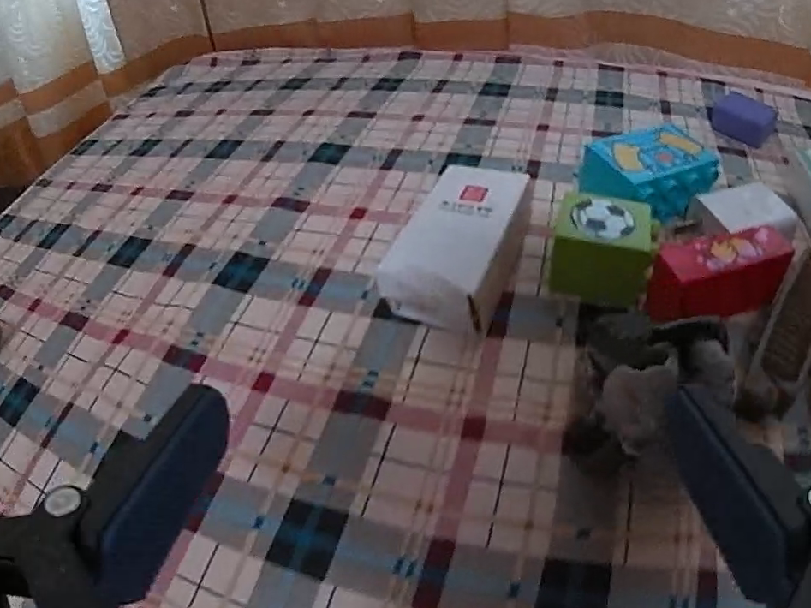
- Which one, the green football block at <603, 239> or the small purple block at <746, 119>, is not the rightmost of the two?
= the green football block
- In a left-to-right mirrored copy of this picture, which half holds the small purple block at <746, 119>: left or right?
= left
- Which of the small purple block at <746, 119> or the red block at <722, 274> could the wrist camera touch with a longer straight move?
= the small purple block
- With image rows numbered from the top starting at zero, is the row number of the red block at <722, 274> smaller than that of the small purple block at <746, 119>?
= no
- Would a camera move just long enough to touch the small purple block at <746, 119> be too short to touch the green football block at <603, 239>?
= no
